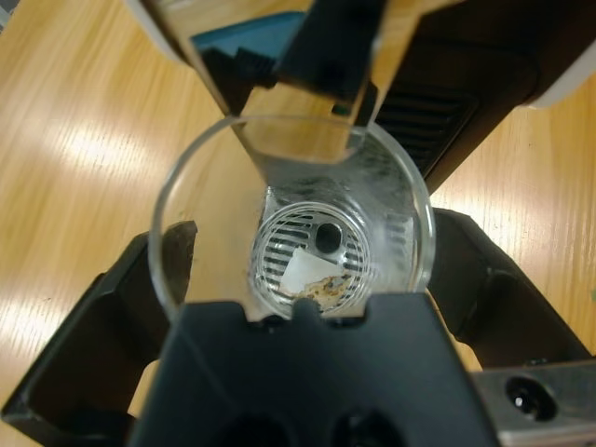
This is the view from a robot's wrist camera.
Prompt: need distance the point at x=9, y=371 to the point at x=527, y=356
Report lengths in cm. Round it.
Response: approx 29 cm

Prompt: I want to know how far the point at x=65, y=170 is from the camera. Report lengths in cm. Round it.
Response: Approximately 21 cm.

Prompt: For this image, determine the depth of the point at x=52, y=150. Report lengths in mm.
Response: I'd estimate 217 mm.

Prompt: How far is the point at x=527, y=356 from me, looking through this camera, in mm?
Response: 69 mm, roughly.

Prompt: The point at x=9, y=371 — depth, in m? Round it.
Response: Depth: 0.18 m.

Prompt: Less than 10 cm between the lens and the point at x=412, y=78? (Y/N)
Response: Y

